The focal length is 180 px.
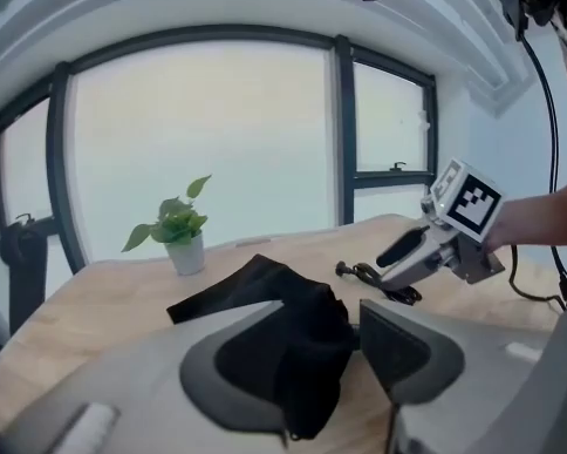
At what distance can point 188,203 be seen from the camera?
42.8 centimetres

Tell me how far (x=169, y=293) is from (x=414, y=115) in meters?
1.706

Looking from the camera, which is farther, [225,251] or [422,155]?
[422,155]

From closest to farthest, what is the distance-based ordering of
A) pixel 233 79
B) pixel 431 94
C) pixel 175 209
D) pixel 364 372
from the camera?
pixel 364 372
pixel 175 209
pixel 233 79
pixel 431 94

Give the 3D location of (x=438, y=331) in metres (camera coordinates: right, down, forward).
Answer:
(0.063, 0.047, 0.052)

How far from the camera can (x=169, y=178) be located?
840 mm

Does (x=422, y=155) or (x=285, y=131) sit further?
(x=422, y=155)

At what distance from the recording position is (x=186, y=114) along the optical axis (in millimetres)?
763

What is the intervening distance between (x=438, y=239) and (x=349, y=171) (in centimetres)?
87.7

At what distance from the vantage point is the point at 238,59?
713 mm

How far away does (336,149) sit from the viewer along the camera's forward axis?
3.049ft

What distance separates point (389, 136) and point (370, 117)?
202mm

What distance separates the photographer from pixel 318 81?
2.690ft

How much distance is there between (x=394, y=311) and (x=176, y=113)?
43.02 inches

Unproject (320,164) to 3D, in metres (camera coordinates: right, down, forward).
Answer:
(0.209, -0.365, 0.976)

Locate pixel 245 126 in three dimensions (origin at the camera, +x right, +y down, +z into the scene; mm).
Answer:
(-212, -512, 837)

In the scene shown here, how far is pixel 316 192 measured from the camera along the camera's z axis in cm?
102.2

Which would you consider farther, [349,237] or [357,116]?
[357,116]

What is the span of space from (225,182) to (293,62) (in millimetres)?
771

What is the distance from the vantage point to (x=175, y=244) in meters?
0.414

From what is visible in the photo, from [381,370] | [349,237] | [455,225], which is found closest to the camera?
[381,370]

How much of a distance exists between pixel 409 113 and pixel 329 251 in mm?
1295

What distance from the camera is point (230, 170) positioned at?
891mm
